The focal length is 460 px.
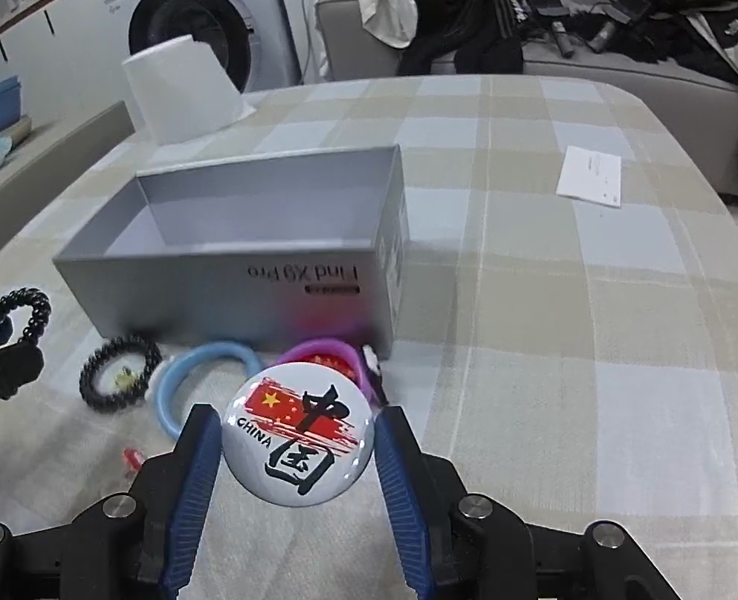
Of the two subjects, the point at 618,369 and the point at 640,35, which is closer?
the point at 618,369

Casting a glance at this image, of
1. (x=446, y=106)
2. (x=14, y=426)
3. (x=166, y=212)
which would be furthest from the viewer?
(x=446, y=106)

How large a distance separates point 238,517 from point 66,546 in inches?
4.61

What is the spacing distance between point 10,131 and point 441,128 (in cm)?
64.9

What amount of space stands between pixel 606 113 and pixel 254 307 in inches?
16.36

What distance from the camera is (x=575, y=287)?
235mm

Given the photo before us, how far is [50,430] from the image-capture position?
198 mm

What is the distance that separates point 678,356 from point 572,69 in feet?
3.010

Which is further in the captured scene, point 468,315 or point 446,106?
point 446,106

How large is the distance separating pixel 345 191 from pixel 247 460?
0.618ft

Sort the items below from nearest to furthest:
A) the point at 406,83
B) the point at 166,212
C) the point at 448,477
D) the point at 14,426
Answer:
the point at 448,477 < the point at 14,426 < the point at 166,212 < the point at 406,83

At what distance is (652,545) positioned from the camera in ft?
0.426

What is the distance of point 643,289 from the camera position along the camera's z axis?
8.90 inches

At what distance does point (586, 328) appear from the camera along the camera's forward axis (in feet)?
0.698

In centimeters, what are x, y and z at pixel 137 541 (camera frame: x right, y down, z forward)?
(-3.8, 4.2, 6.3)

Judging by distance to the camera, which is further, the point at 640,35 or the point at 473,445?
the point at 640,35

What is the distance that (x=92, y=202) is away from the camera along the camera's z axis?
0.412m

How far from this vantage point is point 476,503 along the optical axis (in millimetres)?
77

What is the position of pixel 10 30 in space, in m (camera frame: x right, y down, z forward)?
(-1.459, -1.173, 1.235)

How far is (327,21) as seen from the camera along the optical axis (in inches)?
36.09

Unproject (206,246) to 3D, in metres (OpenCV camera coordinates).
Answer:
(-0.113, -0.038, 0.305)

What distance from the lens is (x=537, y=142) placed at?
1.206ft

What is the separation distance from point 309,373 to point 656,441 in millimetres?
151
